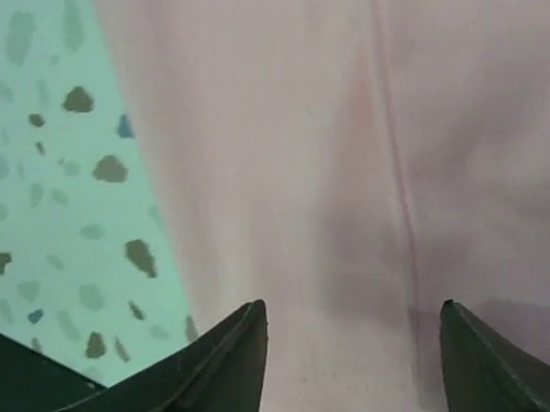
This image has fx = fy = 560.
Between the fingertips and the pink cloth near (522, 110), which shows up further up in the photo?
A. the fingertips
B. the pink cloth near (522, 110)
B
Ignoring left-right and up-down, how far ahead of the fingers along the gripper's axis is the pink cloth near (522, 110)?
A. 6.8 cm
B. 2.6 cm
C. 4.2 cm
C
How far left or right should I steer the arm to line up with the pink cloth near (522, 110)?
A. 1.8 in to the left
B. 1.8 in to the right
B
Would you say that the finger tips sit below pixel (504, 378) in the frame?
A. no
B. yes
A
